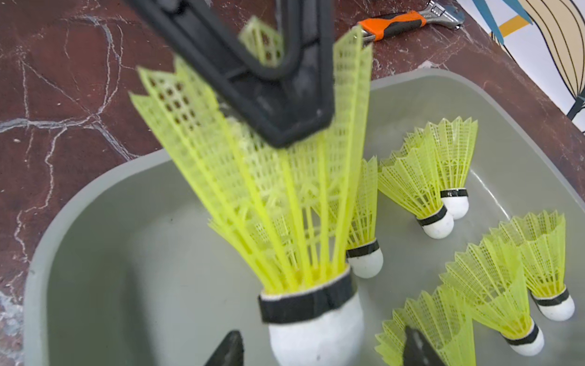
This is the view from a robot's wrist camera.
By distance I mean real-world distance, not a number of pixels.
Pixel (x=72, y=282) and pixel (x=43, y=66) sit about 18.9 cm from each other.
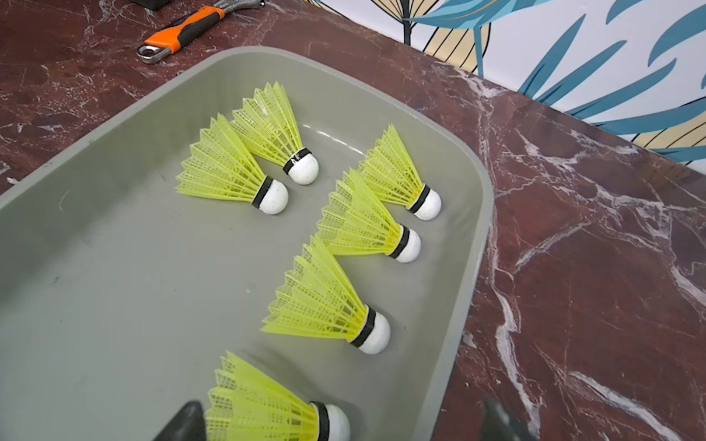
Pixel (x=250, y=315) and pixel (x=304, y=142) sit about 16.5 cm from each other.
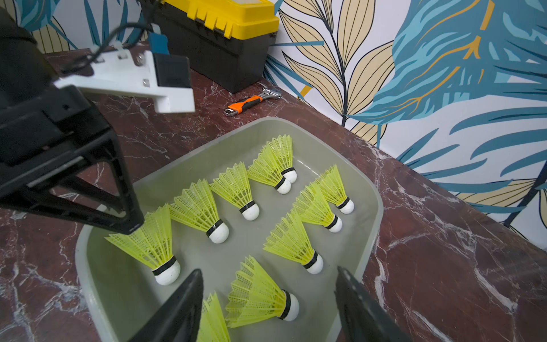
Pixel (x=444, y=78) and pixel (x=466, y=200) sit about 29.2 cm from each other.
